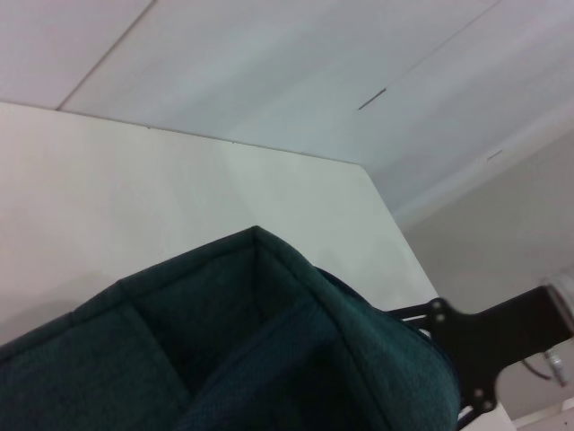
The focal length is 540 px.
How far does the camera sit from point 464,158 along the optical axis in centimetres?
121.1

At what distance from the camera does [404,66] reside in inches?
25.71

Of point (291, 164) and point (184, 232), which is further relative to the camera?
point (291, 164)

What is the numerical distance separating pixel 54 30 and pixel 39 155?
0.306ft

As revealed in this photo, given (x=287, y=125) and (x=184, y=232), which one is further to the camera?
(x=287, y=125)

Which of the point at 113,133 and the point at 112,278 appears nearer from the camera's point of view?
the point at 112,278

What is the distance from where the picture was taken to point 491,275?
160.2cm

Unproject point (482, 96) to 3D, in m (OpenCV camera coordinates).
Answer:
(0.321, -0.195, 0.885)

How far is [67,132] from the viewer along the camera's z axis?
1.442 ft

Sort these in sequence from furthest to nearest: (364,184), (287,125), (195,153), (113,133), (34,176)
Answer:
(364,184) → (287,125) → (195,153) → (113,133) → (34,176)

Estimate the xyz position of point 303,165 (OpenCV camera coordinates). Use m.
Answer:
(0.030, -0.074, 0.763)

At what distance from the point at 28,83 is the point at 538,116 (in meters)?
1.048

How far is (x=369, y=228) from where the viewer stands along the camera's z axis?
0.825 metres

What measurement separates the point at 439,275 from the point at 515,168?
0.382m

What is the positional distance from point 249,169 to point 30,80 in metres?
0.285

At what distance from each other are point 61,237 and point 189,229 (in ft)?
0.436

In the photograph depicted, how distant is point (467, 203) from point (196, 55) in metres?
1.297

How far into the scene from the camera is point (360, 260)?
740 millimetres

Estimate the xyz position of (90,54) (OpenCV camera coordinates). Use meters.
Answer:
(-0.138, -0.118, 0.397)

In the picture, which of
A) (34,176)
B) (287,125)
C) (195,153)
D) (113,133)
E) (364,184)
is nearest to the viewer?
(34,176)

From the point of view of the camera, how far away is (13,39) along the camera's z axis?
13.91 inches

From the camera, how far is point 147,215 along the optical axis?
46.1 centimetres

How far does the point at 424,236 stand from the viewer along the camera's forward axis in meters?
1.667
